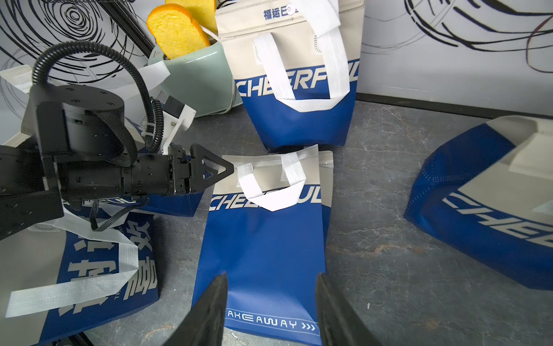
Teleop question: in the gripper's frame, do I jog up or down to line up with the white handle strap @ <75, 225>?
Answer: down
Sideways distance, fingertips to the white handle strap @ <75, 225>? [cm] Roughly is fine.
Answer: left by 30 cm
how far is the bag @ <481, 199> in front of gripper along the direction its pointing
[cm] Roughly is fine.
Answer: 9 cm
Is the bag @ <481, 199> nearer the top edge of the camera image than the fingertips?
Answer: yes
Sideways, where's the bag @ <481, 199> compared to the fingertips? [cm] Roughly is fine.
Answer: right by 20 cm
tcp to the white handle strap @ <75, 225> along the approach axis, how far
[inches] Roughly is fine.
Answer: 6 in
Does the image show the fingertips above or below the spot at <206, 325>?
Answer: above
